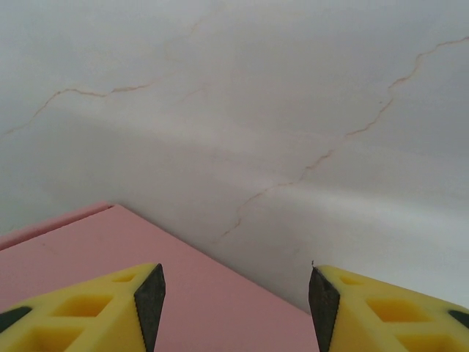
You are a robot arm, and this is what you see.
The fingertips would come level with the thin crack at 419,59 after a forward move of 10 cm.
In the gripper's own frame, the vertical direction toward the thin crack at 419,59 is up.
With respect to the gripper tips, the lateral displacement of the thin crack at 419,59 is 10 cm right.
